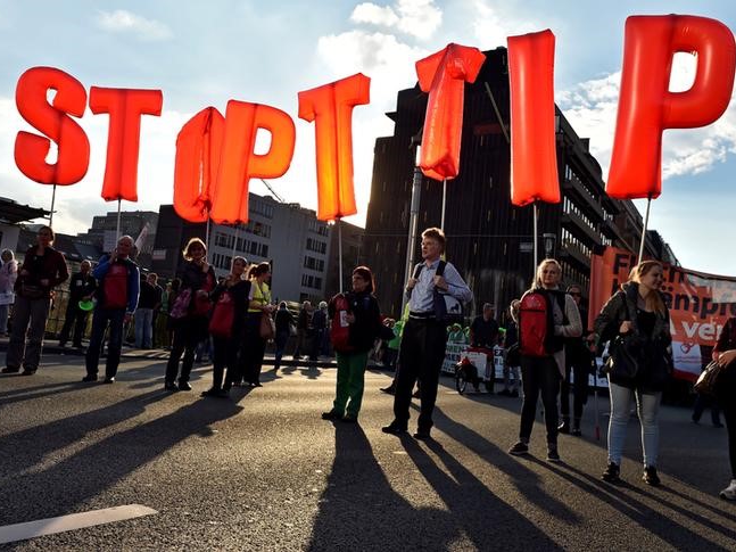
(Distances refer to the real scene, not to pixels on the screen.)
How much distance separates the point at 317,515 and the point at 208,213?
37.4 feet

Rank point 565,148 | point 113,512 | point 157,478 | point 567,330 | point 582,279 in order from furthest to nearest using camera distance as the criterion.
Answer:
1. point 582,279
2. point 565,148
3. point 567,330
4. point 157,478
5. point 113,512

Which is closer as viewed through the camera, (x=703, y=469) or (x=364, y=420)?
(x=703, y=469)

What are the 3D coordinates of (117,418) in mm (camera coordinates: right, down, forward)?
(-2179, 1238, 6186)

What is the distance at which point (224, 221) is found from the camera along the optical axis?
45.9 ft

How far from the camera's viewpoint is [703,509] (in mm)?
4728

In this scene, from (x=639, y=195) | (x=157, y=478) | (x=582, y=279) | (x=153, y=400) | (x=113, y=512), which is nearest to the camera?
(x=113, y=512)

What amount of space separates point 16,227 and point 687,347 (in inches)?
807

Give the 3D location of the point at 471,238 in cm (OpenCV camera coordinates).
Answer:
(827, -300, 5679)

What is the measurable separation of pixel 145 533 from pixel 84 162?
11.1 metres

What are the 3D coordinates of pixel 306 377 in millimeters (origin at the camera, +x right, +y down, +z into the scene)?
(-1280, 2111, 14819)

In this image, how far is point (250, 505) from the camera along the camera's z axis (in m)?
3.66

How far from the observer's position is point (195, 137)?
46.6 ft

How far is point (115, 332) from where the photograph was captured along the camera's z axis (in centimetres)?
911

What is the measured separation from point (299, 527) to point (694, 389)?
3720 mm

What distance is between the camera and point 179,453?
16.1 ft

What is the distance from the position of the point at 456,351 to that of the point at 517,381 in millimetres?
5515

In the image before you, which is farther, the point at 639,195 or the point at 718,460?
the point at 639,195

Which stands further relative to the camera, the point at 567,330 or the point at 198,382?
the point at 198,382

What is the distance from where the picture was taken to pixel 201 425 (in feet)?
20.7

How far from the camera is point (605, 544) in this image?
11.8ft

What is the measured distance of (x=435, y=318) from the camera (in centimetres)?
689

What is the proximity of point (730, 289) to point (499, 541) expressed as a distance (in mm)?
11906
